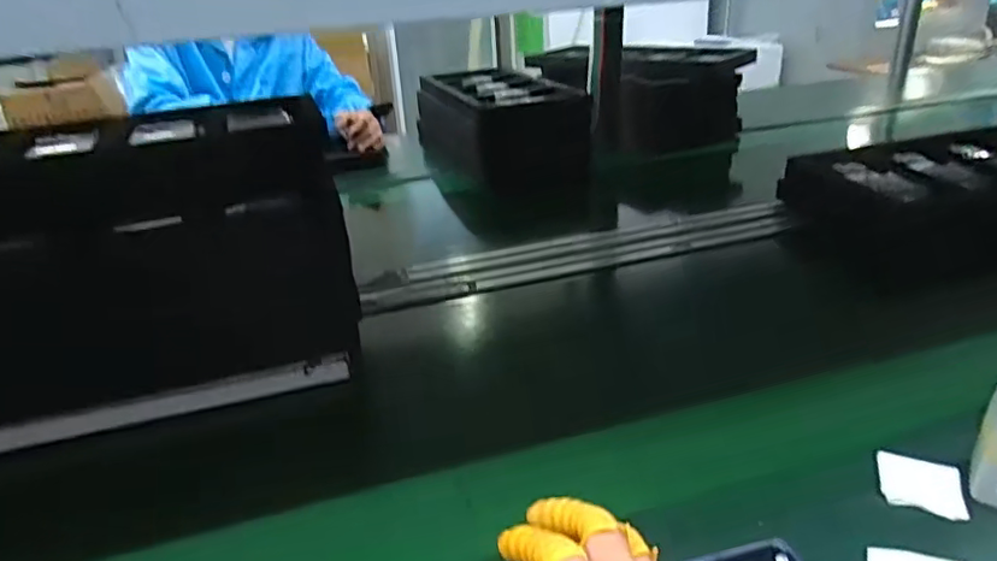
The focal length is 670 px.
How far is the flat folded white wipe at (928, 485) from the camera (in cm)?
49.8
